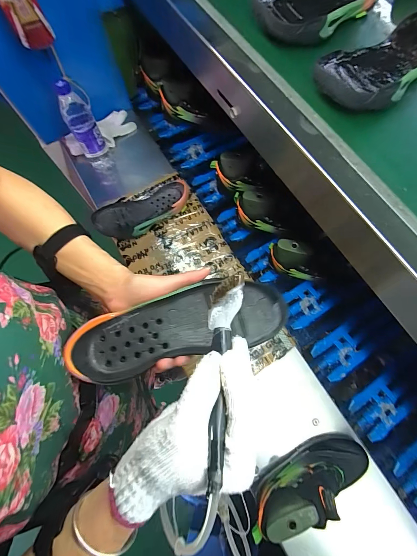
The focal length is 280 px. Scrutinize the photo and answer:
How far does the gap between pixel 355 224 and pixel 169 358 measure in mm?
584

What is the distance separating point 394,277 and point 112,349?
649mm

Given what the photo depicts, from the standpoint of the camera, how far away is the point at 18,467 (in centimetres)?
21.8

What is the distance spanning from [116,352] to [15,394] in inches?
4.74

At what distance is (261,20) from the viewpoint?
0.362 m

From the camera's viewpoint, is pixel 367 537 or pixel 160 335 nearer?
pixel 160 335

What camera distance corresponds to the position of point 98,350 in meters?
0.330

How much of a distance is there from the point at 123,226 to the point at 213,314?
53.2 cm

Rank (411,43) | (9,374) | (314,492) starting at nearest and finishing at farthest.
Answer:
1. (9,374)
2. (411,43)
3. (314,492)

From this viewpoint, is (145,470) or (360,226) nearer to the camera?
(145,470)

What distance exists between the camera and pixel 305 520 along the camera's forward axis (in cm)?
42.8

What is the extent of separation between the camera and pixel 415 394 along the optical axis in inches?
25.18

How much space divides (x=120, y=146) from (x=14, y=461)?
2.702ft

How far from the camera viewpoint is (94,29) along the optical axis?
0.682 meters

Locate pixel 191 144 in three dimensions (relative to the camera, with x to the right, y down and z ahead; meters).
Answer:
(-0.049, -0.419, 0.849)

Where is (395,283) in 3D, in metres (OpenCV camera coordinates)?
(0.459, 0.012, 0.640)

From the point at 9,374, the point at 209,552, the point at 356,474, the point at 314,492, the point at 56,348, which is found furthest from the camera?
the point at 209,552

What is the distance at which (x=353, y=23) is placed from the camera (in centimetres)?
39.8

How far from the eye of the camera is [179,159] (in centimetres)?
83.1

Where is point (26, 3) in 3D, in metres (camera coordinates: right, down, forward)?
(-0.333, -0.508, 0.518)

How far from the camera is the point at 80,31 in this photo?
27.07 inches

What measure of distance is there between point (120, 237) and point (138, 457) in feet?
1.862

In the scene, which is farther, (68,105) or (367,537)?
(367,537)
